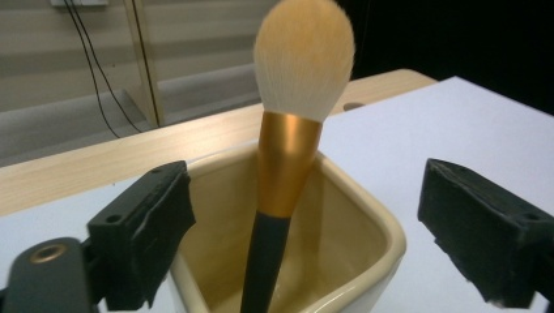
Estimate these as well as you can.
How far back from the lens is the brush seen at (286, 163)? Answer in metres. Reply in plain English.
=> The brush seen at (286, 163) lies at roughly 0.123m from the camera.
From this vantage point, how far off is the cup seen at (365, 224)? Answer in metres. Reply in plain English.
=> Seen from the camera, the cup seen at (365, 224) lies at a depth of 0.119m.
Report the depth value at the point at (301, 162). Answer in metres. Reply in plain English.
=> The z-distance from the camera to the point at (301, 162) is 0.125m.
checking depth order, the point at (226, 120) or the point at (68, 187) nearer the camera? Reply in plain English.
=> Comparing the point at (226, 120) with the point at (68, 187), the nearer to the camera is the point at (68, 187).
